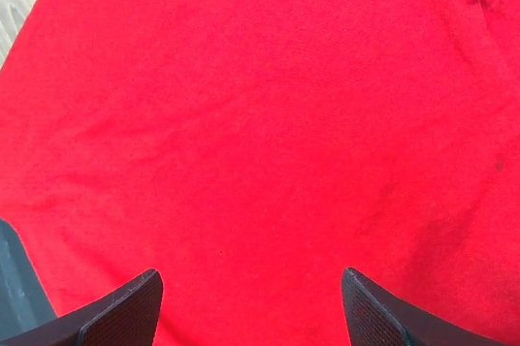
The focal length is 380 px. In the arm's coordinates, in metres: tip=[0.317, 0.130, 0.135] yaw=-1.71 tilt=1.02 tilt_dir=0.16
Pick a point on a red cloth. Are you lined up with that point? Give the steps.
Red cloth: at (245, 145)
Going straight down, the gripper lands at: (334, 269)
Offset right in the image ≈ -0.066 m
Offset up in the image ≈ 0.094 m
Image right, in the arm's axes = (cos(yaw), sin(yaw)) = (cos(-1.71), sin(-1.71)) = (-0.139, -0.990)
Image up, in the arm's axes = (-sin(yaw), cos(yaw)) = (0.990, -0.139)
Move = offset right · image right + offset up · image up = -0.066 · (-0.139, -0.990) + 0.094 · (0.990, -0.139) = (0.102, 0.052) m
New position = tip + move = (0.317, 0.130) + (0.102, 0.052) = (0.419, 0.182) m
Distance to move = √(0.102² + 0.052²) = 0.114 m
Lined up (within 0.02 m)? 0.114 ≥ 0.02, so no
